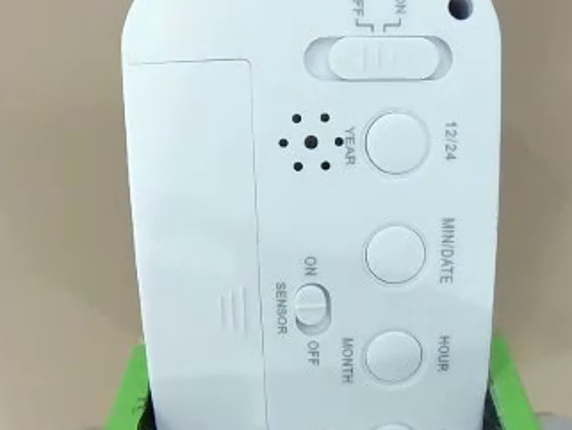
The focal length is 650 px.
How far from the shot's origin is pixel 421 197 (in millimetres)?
111

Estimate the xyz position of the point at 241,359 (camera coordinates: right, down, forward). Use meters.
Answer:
(-0.008, 0.027, 0.119)

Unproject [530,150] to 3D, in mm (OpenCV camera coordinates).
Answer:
(79, -21, 198)

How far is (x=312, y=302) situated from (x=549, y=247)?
0.401 feet

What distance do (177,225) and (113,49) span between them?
110 mm

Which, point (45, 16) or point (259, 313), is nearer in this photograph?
point (259, 313)

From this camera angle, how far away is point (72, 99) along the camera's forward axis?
20.6 centimetres

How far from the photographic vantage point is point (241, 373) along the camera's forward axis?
0.119m

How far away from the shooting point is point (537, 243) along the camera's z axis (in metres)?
0.205

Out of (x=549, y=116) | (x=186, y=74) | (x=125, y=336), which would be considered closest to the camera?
(x=186, y=74)

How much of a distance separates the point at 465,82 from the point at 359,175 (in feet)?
0.080

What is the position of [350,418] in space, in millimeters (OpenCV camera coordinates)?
(12, 39, 120)

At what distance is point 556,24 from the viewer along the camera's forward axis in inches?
7.42

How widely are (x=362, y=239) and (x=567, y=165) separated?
11.8cm

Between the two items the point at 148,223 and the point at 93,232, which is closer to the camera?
the point at 148,223

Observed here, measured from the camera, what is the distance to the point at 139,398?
12.2 cm

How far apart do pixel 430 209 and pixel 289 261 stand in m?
0.026

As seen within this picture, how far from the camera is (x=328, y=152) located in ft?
0.359

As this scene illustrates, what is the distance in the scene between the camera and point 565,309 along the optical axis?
209 millimetres

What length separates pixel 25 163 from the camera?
0.212m

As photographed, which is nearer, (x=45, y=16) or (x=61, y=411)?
(x=45, y=16)

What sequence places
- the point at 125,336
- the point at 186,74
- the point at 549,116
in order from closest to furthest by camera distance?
the point at 186,74 < the point at 549,116 < the point at 125,336

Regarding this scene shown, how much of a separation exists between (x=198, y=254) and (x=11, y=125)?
129 mm
